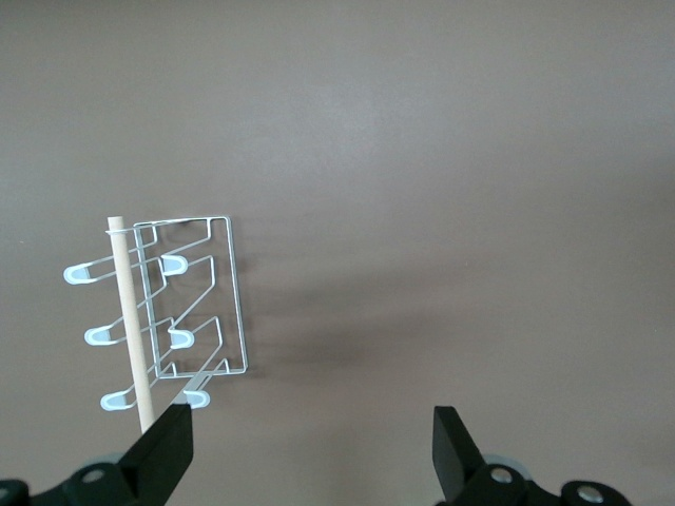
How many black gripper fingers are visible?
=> Two black gripper fingers are visible.
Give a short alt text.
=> White wire rack between a robot's gripper fingers
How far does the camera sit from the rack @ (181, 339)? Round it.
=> 17 in
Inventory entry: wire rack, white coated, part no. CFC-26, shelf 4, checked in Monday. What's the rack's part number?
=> CFC-26
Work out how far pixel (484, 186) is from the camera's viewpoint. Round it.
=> 22 in
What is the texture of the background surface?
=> It looks smooth and plain, with soft shadows.
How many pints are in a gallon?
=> There are eight pints in a gallon.
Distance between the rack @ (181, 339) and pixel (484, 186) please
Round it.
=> 17 in
